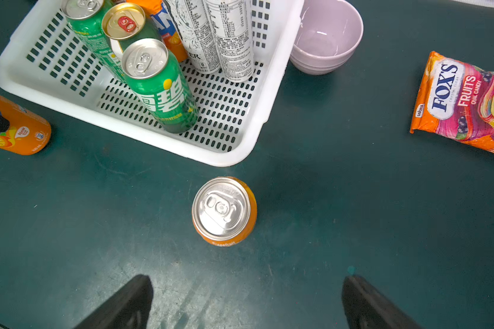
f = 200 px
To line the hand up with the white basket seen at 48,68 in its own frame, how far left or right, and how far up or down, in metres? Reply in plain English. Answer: It's 0.292 m to the left and 0.086 m up in the gripper's frame.
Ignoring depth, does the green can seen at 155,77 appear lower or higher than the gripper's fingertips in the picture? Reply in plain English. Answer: The green can seen at 155,77 is higher in the picture.
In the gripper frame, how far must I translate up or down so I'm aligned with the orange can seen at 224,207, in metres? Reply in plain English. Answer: The up/down offset of the orange can seen at 224,207 from the tool axis, in the gripper's frame, is 0.022 m down.
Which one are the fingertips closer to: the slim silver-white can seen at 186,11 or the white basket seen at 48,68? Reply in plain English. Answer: The slim silver-white can is nearest.
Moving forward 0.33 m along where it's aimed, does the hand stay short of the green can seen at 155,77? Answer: No.
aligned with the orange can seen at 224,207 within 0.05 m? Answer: Yes.
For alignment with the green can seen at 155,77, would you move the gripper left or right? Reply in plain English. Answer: Going by the photo, left.
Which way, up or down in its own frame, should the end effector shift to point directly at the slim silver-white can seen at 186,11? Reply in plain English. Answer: Shift up.
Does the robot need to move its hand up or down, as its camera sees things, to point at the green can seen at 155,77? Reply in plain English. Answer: Up, in its own frame.
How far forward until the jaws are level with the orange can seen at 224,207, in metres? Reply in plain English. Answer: Something like 0.093 m.
